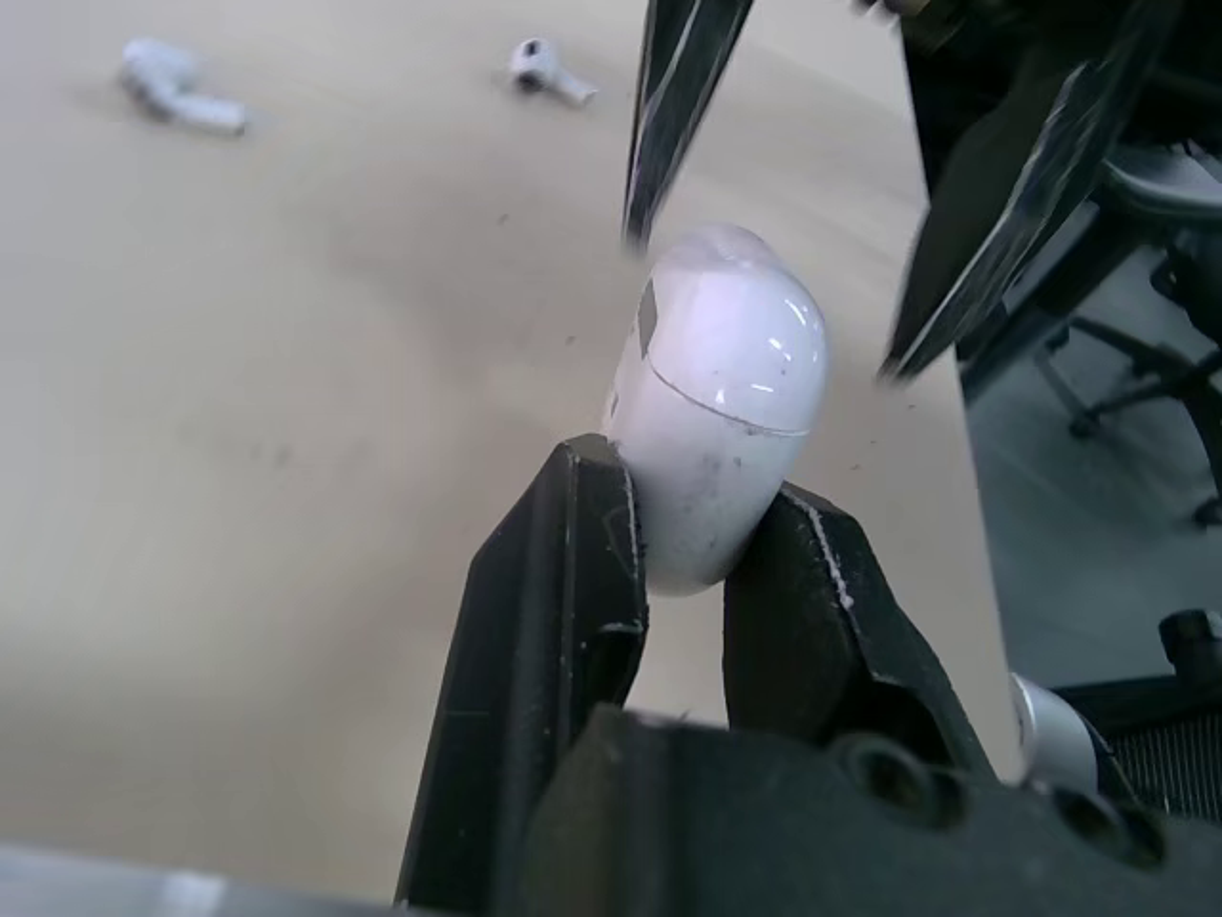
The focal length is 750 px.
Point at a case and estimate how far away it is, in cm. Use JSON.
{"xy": [718, 411], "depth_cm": 7.5}
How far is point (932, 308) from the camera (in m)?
0.108
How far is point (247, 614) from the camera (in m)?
0.119
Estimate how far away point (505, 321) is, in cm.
17.6
